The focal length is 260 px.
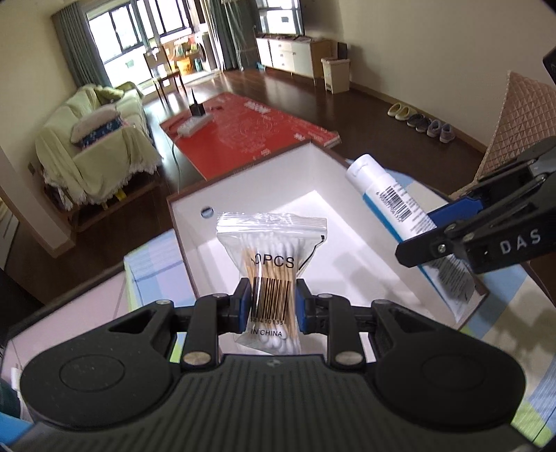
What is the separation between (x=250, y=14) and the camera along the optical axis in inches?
116.18

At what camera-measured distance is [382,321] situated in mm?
79

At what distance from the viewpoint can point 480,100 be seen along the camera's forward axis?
4.302ft

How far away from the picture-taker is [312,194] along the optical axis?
18.36 inches

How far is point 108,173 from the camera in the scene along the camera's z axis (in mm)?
1547

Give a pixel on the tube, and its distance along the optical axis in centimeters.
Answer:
(393, 198), 18.2 centimeters

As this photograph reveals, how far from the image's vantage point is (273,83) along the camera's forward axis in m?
2.979

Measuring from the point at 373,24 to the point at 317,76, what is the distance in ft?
3.212

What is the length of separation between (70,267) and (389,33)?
125.02 inches

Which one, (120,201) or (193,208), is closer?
(193,208)

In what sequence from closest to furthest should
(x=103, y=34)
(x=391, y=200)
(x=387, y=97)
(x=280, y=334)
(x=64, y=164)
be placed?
1. (x=280, y=334)
2. (x=391, y=200)
3. (x=64, y=164)
4. (x=387, y=97)
5. (x=103, y=34)

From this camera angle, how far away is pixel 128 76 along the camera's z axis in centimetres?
324.3

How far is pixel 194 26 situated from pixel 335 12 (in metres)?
2.800

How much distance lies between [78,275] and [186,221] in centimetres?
162.6

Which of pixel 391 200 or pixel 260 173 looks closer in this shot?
pixel 391 200

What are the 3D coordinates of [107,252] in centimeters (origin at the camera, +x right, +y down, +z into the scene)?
(-112.4, 20.1, 148.0)

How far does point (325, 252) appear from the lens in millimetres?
386

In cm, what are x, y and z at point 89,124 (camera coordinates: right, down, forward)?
(-141.0, -75.1, 150.0)
